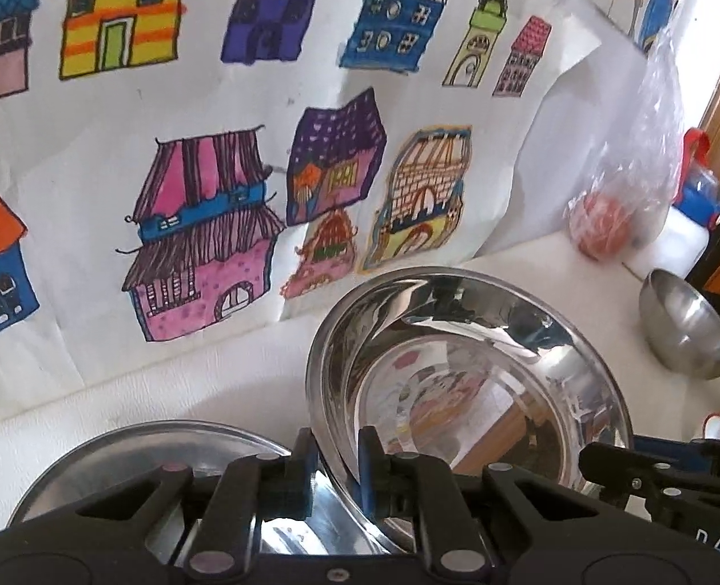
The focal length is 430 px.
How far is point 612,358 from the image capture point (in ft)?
1.010

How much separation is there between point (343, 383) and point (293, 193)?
0.090 m

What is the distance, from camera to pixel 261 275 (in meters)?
0.219

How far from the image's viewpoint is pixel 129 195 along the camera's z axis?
142mm

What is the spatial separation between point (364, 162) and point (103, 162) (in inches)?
5.02

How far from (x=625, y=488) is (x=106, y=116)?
0.783ft

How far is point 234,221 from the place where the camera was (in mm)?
182

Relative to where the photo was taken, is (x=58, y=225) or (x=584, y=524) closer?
(x=584, y=524)

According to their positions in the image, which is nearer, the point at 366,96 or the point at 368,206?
the point at 366,96

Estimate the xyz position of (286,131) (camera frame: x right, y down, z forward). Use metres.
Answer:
(-0.030, -0.068, 0.168)

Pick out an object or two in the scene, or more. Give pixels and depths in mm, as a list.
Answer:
- shiny steel plate (471, 377): 220 mm

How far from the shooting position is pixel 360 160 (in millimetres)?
210

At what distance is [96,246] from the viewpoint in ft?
0.476

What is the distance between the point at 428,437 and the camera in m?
0.196

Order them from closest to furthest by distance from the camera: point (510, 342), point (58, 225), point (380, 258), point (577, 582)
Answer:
point (577, 582) < point (58, 225) < point (510, 342) < point (380, 258)

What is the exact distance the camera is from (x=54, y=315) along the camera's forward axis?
149mm

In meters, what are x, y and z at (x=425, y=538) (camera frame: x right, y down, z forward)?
(0.011, 0.041, 0.063)

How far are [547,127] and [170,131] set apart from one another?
0.287 m
